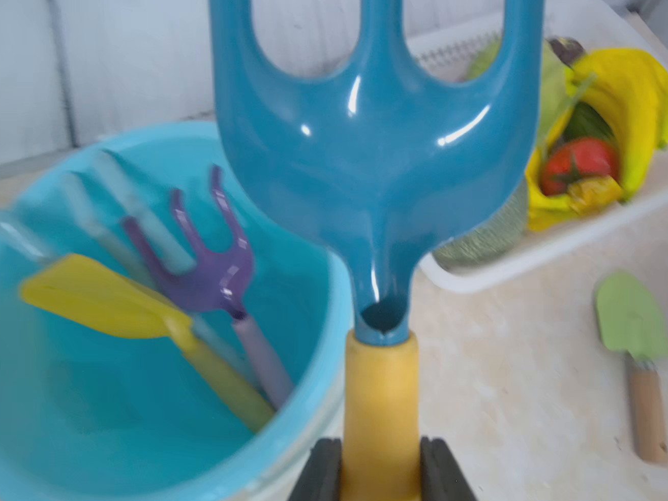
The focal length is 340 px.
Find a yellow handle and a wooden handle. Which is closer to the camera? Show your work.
Yellow handle: pixel (380, 446), depth ≈ 7.7 cm
Wooden handle: pixel (644, 380), depth ≈ 33.6 cm
Depths: 7.7 < 33.6
Answer: yellow handle
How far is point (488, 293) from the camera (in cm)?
38.1
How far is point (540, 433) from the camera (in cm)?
33.3
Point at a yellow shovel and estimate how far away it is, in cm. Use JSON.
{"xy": [75, 289], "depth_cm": 21.1}
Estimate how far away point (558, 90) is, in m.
0.314
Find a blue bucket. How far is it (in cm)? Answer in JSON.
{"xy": [95, 433], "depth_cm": 20.8}
